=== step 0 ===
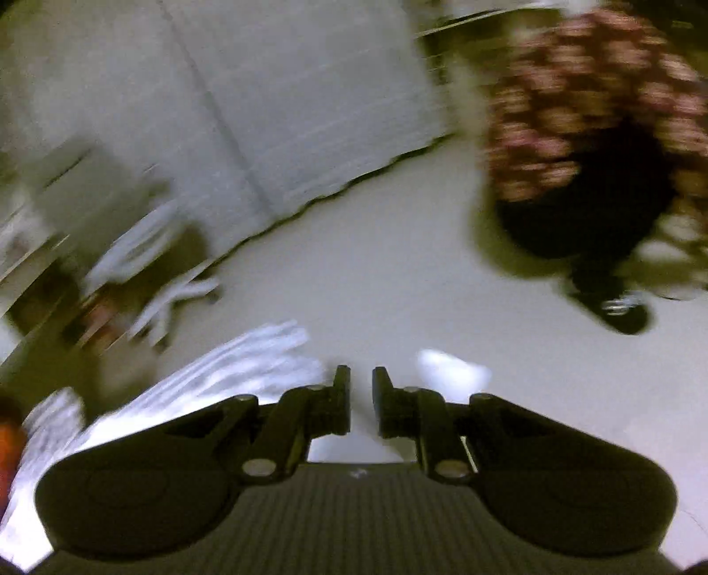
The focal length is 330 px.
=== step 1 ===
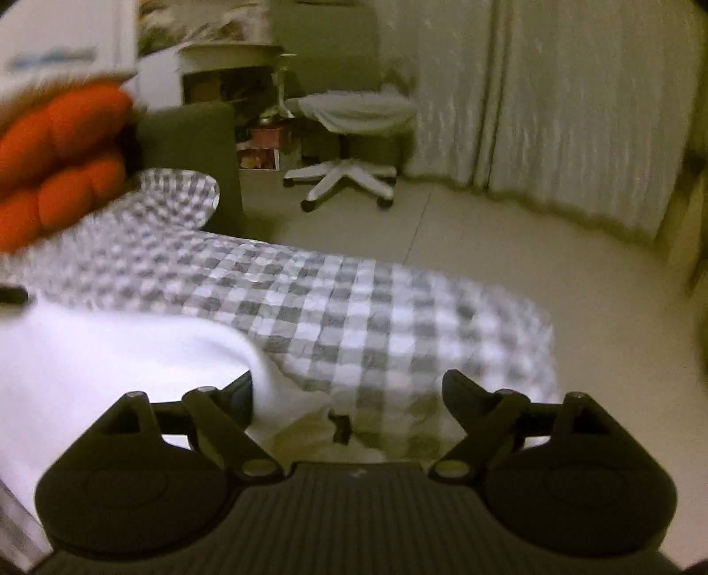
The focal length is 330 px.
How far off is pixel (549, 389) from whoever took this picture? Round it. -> About 0.2 m from the camera.
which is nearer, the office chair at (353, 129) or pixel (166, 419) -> The nearer one is pixel (166, 419).
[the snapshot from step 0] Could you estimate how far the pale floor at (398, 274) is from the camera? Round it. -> It's 1.0 m away.
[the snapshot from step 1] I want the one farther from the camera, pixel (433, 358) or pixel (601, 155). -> pixel (601, 155)
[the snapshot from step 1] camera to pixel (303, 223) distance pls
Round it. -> The depth is 1.2 m.
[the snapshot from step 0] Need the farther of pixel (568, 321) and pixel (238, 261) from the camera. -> Looks like pixel (238, 261).
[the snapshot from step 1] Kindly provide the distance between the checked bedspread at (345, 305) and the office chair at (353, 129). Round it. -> Straight line: 1.0 m.
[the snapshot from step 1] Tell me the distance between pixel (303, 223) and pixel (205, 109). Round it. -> My estimate is 0.7 m.
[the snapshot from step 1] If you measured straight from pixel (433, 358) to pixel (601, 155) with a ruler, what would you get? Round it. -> I'd say 1.7 m.
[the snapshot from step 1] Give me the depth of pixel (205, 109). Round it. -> Somewhere near 0.5 m.
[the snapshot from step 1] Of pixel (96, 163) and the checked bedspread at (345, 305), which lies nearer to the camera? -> Going with the checked bedspread at (345, 305).
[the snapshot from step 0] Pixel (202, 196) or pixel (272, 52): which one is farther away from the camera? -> Pixel (202, 196) is more distant.
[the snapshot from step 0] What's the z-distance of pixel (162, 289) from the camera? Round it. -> 1.4 m or so.
